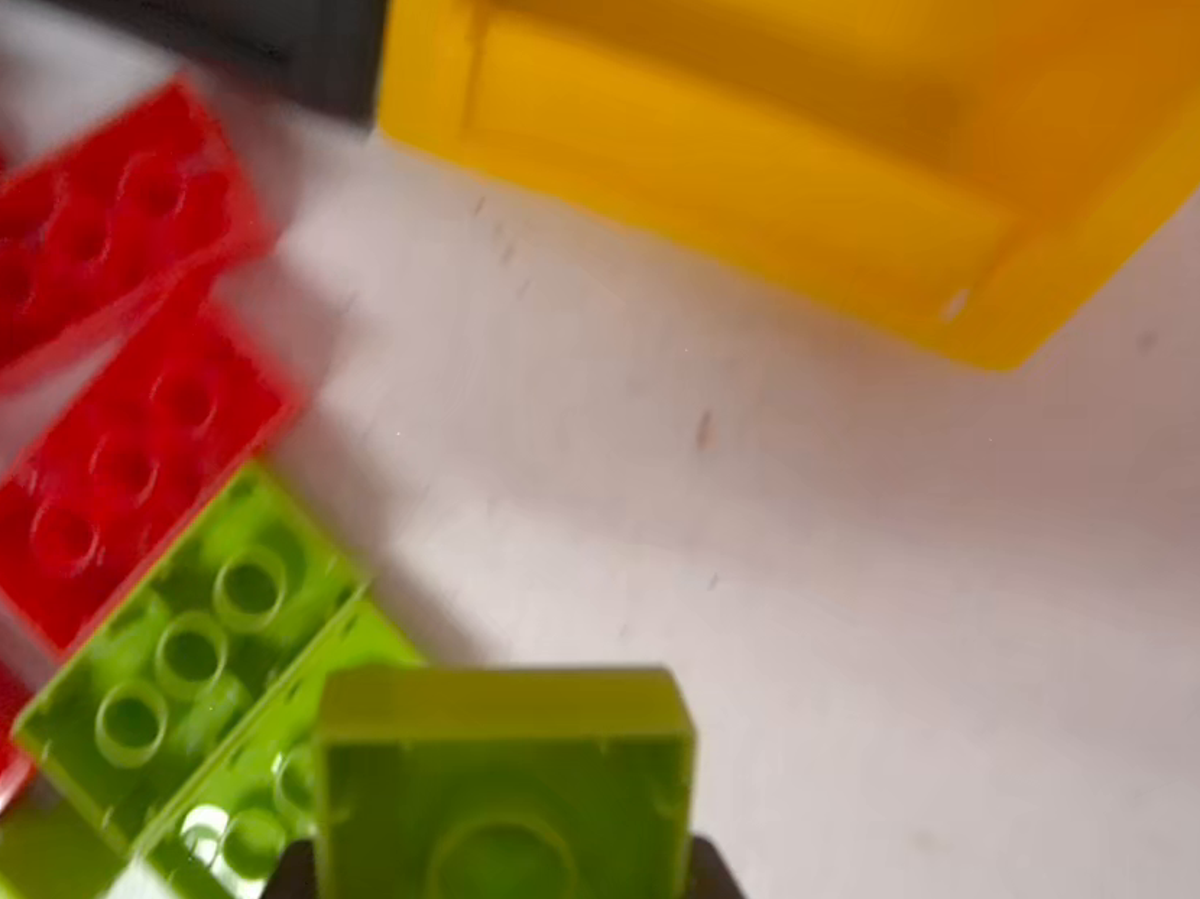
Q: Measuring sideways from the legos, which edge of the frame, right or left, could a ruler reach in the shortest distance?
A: left
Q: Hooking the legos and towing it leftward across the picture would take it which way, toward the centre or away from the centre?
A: away from the centre
